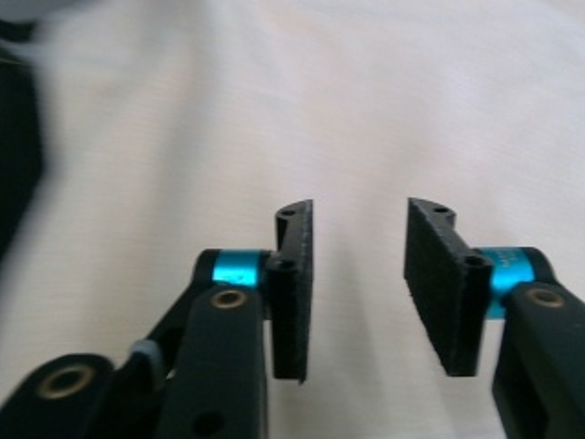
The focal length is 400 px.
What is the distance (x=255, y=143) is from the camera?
188 mm

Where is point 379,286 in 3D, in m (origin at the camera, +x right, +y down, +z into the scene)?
(0.033, 0.025, 0.146)

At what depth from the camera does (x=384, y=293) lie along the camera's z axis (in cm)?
14.5

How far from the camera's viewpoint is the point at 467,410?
0.123 m

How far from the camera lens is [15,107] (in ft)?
0.796

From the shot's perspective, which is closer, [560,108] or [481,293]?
[481,293]

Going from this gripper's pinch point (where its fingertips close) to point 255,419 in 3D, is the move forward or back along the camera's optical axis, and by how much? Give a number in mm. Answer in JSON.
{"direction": "back", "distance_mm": 66}

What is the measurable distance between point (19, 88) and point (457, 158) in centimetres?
25.8

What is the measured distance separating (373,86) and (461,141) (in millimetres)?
54

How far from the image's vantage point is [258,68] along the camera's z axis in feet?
0.707

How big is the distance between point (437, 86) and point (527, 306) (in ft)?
0.535

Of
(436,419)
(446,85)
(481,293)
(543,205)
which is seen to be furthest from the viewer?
(446,85)

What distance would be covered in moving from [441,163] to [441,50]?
0.080 m

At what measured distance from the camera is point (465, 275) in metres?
0.071

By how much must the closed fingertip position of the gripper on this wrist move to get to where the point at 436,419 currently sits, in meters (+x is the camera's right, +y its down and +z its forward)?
(0.029, 0.057, 0.010)

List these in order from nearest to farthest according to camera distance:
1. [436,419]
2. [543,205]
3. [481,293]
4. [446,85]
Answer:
[481,293] < [436,419] < [543,205] < [446,85]

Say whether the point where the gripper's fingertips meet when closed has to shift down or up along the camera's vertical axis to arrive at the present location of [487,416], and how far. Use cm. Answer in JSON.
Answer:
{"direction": "down", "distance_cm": 5.3}

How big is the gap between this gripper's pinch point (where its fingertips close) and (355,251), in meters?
0.044

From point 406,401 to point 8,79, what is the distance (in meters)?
0.286

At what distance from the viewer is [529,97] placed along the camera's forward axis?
0.189 m

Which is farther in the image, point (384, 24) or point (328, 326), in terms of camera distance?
point (384, 24)

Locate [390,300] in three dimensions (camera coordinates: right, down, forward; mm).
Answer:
(36, 30, 143)

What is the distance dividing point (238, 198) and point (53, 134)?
125 mm

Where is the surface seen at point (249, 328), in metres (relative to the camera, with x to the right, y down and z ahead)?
(-0.006, 0.017, 0.061)

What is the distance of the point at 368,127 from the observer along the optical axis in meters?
0.187

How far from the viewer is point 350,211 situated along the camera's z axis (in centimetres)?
16.4
